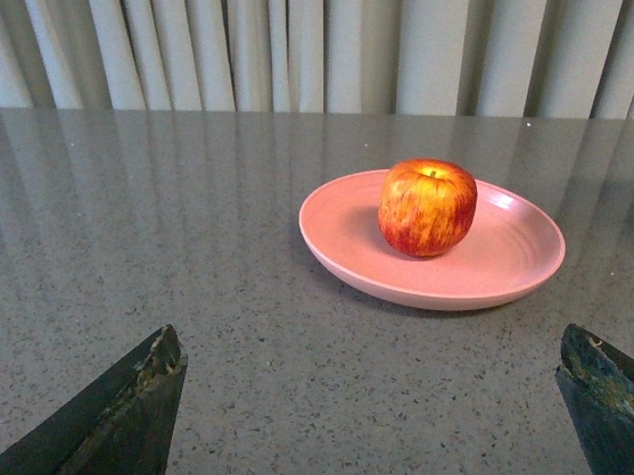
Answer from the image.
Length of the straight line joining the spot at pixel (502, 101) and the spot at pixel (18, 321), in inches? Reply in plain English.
The Euclidean distance from the spot at pixel (502, 101) to the spot at pixel (18, 321) measures 27.3 in.
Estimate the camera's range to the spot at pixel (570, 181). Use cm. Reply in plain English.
The distance from the camera to the spot at pixel (570, 181) is 49.7 cm.
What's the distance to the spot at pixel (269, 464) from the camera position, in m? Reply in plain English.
Seen from the camera, the spot at pixel (269, 464) lies at a depth of 0.200 m.
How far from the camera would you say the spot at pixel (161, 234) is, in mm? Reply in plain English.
The distance between the lens and the spot at pixel (161, 234) is 379 mm.
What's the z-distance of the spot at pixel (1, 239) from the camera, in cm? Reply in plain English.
The range from the camera to the spot at pixel (1, 239) is 37.1 cm.
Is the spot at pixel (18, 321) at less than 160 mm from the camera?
No.
